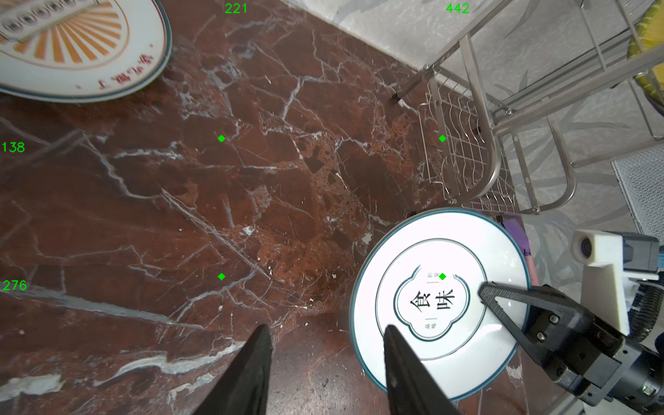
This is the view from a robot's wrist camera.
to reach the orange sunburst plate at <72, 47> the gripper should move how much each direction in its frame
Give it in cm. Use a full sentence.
Expressed in the hand's own frame, the displacement to the orange sunburst plate at <72, 47> is 24.3cm to the left, 11.5cm up and 20.4cm forward.

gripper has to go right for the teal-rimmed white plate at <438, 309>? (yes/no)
yes

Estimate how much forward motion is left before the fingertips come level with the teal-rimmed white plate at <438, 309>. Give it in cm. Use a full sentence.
Moving straight along its axis, the tool tip reaches the level of the teal-rimmed white plate at <438, 309> after 12.1cm.

